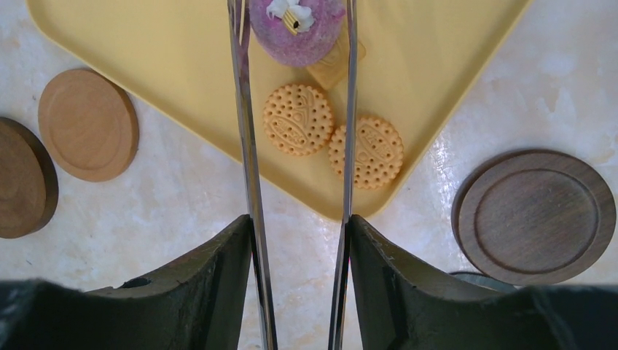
**Question:** Is it true that advancing the gripper 8.7 in would make its fingertips overshoot the yellow tray at pixel (153, 44)? Reply YES or NO.
**Answer:** YES

**Question:** Is the brown coaster at pixel (87, 112) past the 20 in mark from the gripper's fingertips when measured in a straight line? Reply YES or NO.
**Answer:** NO

**Question:** To reach the pink cupcake, which way would the yellow tray at pixel (153, 44) need to slide across the image, right or left?
**Answer:** right

**Question:** Down or up in the picture: which way must the brown coaster at pixel (87, 112) go to end up at the pink cupcake?
**Answer:** up

**Question:** Against the pink cupcake, is the yellow tray at pixel (153, 44) nearer to or farther from the camera? Reply closer or farther.
**Answer:** farther

